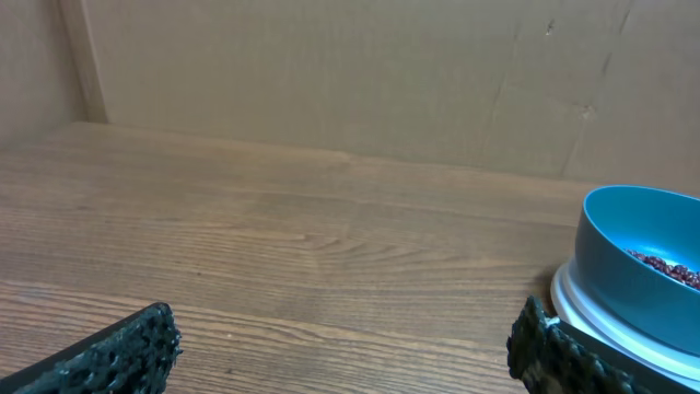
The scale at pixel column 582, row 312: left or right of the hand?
Easy: right.

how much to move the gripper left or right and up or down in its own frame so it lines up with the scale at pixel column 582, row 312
The gripper should go 19.5 centimetres right and 14.5 centimetres down.

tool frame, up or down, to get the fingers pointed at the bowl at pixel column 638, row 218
In gripper coordinates, pointing straight at the bowl at pixel column 638, row 218 requires the gripper to move down.

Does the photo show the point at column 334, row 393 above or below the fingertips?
In the photo, the point at column 334, row 393 is below the fingertips.

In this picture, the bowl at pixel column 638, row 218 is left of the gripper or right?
The answer is right.

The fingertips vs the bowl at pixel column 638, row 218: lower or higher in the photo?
In the photo, the fingertips appear lower than the bowl at pixel column 638, row 218.

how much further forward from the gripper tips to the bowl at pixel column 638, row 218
Looks like 23.9 centimetres.

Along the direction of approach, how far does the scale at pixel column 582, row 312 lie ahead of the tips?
Around 15.4 centimetres forward.

